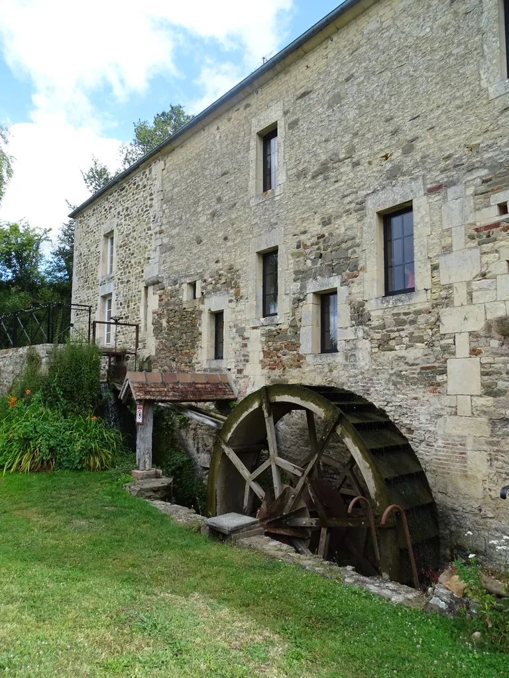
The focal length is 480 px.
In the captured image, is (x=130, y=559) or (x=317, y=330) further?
(x=317, y=330)

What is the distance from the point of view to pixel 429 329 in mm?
5352

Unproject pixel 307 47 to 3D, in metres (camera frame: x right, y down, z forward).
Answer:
(0.79, -4.31, 7.11)

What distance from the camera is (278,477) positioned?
5.95 metres

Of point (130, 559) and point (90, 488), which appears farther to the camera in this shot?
point (90, 488)

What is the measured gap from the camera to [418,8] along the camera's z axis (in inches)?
229

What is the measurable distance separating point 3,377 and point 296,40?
9639 mm

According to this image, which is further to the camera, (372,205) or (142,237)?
(142,237)

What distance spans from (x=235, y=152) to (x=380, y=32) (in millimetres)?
3018

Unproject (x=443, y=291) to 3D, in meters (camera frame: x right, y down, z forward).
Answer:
(2.07, -0.52, 5.26)

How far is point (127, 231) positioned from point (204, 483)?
6181 mm

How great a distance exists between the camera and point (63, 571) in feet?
12.5

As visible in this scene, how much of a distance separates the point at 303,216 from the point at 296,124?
1.50 m

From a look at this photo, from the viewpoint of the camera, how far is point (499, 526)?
4680 mm

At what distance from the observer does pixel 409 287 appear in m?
5.77

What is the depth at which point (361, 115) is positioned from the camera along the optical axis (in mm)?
6359

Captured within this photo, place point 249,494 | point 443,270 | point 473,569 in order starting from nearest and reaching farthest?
point 473,569 < point 443,270 < point 249,494

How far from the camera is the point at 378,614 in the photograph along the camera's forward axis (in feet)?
10.5

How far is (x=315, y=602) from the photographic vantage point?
335 centimetres

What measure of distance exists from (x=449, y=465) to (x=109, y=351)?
7389mm

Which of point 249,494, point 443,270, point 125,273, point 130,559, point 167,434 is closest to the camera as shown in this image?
point 130,559

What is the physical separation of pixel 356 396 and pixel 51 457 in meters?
4.94

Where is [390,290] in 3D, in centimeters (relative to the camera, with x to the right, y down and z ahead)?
(169, -60, 597)
